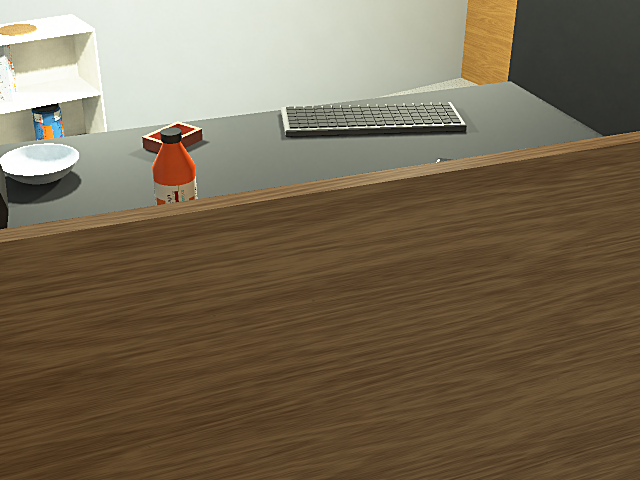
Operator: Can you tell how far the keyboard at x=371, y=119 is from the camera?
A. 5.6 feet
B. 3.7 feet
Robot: A
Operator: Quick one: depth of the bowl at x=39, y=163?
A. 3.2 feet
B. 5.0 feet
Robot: B
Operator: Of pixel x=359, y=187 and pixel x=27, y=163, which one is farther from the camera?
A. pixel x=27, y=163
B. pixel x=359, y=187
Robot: A
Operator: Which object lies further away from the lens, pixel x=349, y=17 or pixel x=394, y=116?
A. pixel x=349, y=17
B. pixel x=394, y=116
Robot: A
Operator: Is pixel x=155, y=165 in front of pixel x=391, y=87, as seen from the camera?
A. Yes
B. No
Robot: A
